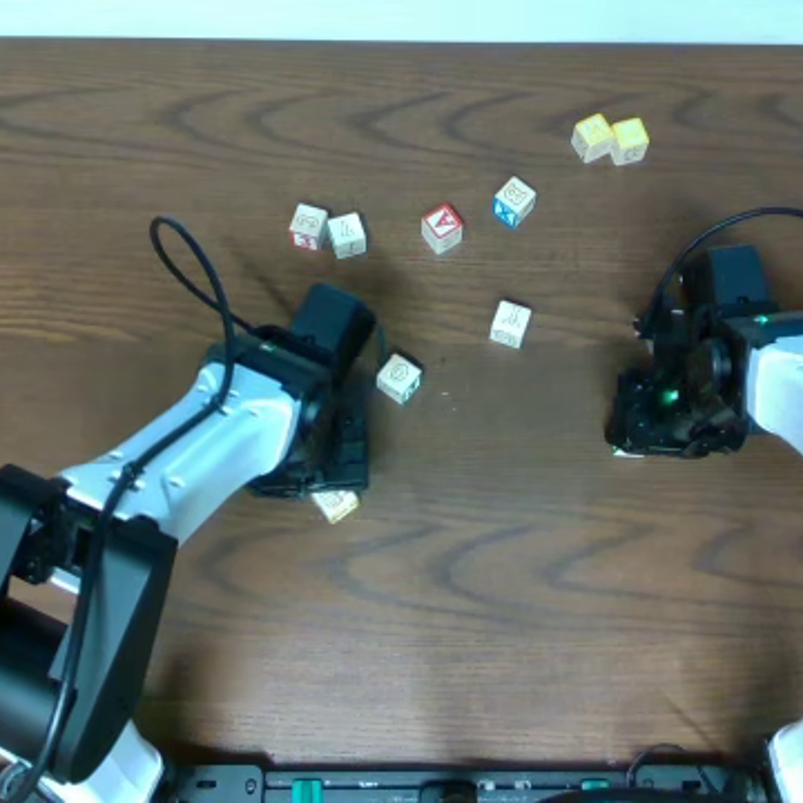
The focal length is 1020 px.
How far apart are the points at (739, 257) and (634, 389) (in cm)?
14.3
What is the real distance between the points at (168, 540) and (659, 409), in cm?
48.3
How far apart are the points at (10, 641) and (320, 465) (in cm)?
34.5
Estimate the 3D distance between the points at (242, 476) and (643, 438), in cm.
36.9
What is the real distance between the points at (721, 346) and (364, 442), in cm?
28.8
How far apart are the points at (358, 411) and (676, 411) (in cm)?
25.4
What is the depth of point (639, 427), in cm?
83.0
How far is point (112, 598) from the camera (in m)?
0.448
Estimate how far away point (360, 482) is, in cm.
81.0
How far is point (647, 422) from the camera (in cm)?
83.3
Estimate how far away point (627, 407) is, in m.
0.832
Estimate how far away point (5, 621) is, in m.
0.472
